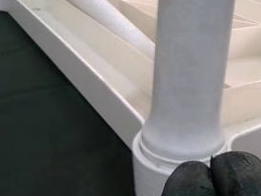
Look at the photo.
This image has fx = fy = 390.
what depth is the surface at (203,4) at
Give it in meters. Roughly is fine. Just the number.
0.16
So how far away from us is the surface at (258,134) in this picture in meters? Roughly is fine. Just the number.
0.22
Which would the camera see as farther away: the surface at (220,60) or the loose leg seen at (91,0)?
loose leg seen at (91,0)
What is the true 3D distance from the loose leg seen at (91,0) to the surface at (220,60) in meters? Roughly is fine. Just the number.
0.27
Can you tell how far the surface at (106,13) is from the camera in meters? Roughly is fine. Just the number.
0.40
How far into the scene is the surface at (163,51), counting from the camera in meters? Roughly is fine. Just the number.
0.17
What's the as-the-crow-flies distance from the surface at (163,51) to the surface at (106,13) in meters? Roughly is fine. Just the number.
0.24
distance the surface at (203,4) and the surface at (84,80)
Give it in meters. Roughly is fine. Just the number.
0.16
